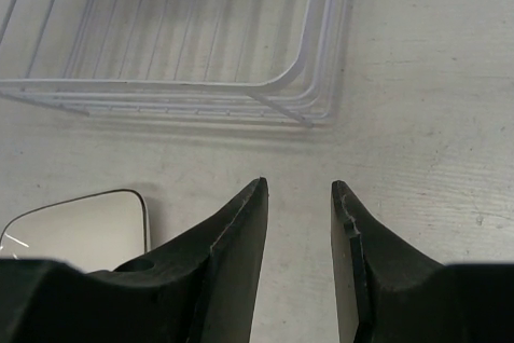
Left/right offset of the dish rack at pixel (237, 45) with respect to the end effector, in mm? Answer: 64 millimetres to the left
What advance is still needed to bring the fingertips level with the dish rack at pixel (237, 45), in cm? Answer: 22 centimetres
